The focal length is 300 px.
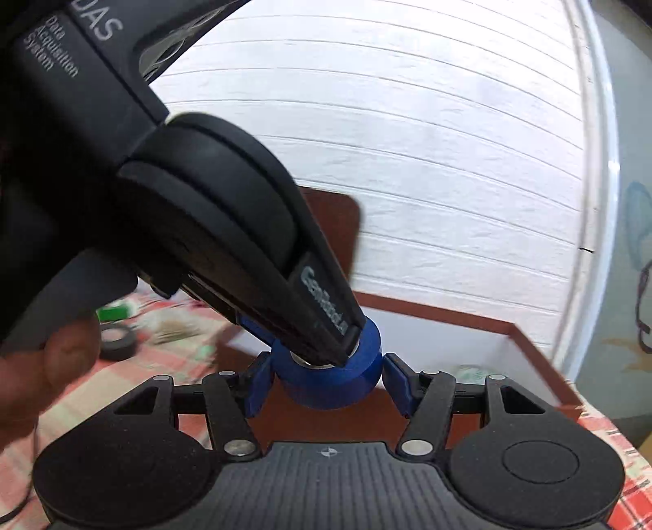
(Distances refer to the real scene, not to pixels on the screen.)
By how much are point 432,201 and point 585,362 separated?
0.53m

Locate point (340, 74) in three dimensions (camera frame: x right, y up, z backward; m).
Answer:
(0.018, 0.397, -0.466)

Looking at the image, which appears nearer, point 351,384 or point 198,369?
point 351,384

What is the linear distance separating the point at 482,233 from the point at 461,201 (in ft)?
0.24

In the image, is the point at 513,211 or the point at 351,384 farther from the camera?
the point at 513,211

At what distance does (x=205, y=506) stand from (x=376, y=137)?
551 mm

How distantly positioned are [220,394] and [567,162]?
72.0cm

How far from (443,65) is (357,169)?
0.29m

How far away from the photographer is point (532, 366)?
248 millimetres

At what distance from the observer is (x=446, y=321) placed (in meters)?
0.34

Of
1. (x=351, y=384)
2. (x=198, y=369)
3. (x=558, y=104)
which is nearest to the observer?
(x=351, y=384)

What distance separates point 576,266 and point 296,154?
0.62 m

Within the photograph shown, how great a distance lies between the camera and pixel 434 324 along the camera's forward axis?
1.122 feet

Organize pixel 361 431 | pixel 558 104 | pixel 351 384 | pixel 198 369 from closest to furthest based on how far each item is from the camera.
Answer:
pixel 351 384, pixel 361 431, pixel 198 369, pixel 558 104

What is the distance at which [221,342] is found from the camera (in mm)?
191

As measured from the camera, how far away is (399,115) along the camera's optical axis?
0.48 meters

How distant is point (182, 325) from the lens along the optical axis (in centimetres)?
39.3

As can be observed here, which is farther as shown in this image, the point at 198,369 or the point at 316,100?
the point at 316,100

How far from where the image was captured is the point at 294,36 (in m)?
0.45

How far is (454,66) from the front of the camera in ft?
1.45

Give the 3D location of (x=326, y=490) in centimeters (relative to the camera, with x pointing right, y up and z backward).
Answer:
(-0.1, -3.6, -4.5)

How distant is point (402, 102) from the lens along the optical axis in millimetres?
469

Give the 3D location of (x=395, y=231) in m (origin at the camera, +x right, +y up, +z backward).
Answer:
(0.113, 0.097, -0.518)
